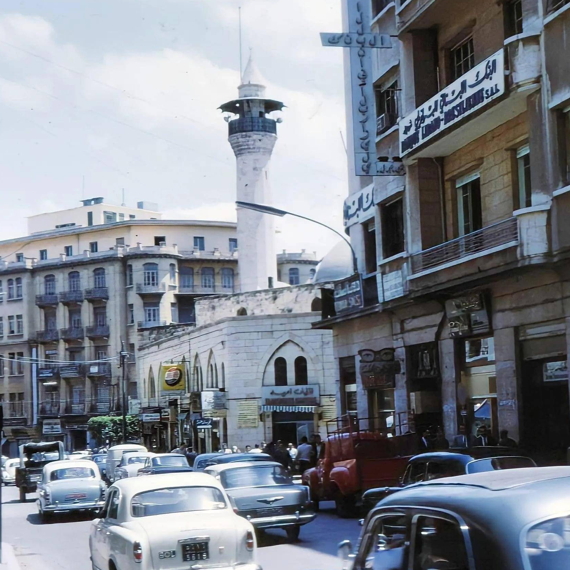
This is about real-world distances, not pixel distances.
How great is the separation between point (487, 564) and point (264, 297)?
54.7m

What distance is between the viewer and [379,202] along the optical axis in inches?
1130

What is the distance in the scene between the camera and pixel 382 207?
29137 millimetres

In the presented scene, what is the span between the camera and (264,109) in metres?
75.0

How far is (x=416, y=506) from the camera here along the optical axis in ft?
19.0

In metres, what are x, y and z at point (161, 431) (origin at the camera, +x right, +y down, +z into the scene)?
(-8.37, 9.87, 68.88)

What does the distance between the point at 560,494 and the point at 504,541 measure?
0.40 metres

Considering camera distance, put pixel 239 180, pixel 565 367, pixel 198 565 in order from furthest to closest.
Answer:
pixel 239 180 > pixel 565 367 > pixel 198 565

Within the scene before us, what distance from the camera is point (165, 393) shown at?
217 ft

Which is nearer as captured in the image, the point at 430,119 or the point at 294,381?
the point at 430,119

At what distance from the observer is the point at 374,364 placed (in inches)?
1103

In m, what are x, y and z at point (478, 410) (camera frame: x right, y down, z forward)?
(4.64, 3.00, 24.39)

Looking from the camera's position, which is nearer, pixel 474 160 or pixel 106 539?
pixel 106 539

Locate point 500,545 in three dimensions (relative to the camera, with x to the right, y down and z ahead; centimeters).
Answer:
(106, 128, 498)

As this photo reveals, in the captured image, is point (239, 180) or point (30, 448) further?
point (239, 180)

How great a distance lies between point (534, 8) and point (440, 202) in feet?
21.8

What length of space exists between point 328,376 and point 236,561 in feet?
134

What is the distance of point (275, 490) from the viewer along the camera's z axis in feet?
58.5

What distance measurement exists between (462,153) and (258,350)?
29.8m

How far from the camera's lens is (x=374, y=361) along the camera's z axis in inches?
1106

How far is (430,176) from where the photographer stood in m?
25.7

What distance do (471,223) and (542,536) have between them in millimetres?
19981

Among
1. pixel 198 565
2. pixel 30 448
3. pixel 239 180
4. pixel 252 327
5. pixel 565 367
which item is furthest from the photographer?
pixel 239 180
